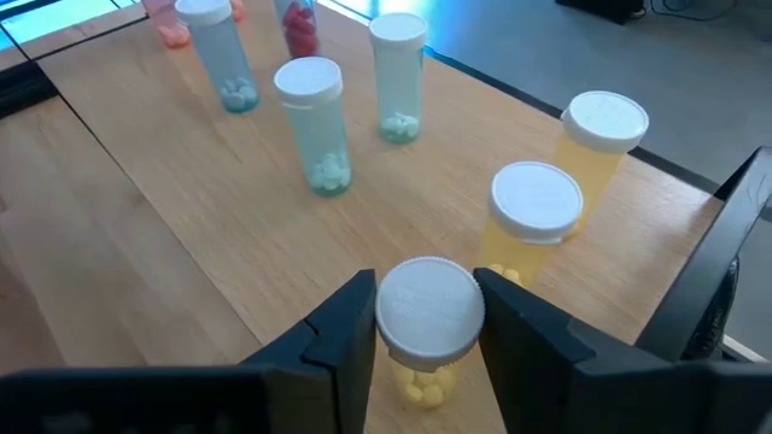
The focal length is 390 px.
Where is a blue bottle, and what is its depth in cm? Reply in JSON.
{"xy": [223, 54], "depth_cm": 21.3}
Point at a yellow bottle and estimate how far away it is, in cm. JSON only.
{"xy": [427, 332], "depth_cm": 8.8}
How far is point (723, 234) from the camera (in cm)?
14.5
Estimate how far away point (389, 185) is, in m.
0.20
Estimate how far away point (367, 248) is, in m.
0.18
